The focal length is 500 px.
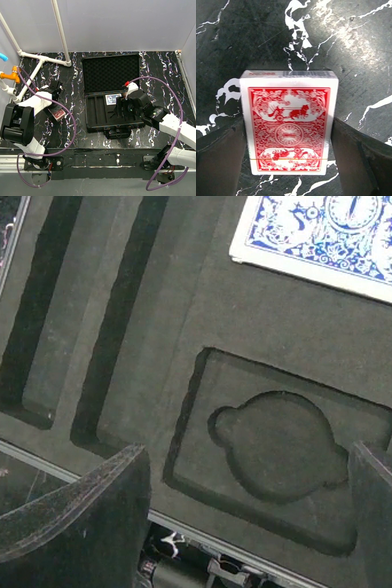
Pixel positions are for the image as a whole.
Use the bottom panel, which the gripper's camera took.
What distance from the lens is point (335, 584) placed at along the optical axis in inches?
8.00

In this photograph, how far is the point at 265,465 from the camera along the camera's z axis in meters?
0.233

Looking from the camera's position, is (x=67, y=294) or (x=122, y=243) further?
(x=67, y=294)

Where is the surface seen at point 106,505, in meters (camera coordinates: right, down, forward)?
(-0.018, 0.024, 0.107)

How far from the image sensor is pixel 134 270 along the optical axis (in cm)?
25.6

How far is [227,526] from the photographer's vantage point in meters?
0.221

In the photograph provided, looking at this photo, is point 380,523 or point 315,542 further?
point 315,542

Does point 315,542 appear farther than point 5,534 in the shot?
Yes

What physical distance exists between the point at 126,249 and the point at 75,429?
92 mm

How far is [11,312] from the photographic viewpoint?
10.61 inches

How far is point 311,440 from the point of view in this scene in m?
0.225

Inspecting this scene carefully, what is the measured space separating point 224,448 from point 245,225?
10.2 cm

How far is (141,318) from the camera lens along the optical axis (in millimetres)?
261

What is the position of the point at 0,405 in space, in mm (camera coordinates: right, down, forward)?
(-102, 7, 276)

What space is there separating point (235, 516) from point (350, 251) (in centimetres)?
12.4

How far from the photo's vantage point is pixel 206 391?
0.777 feet

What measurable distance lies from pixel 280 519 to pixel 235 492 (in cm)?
2.4
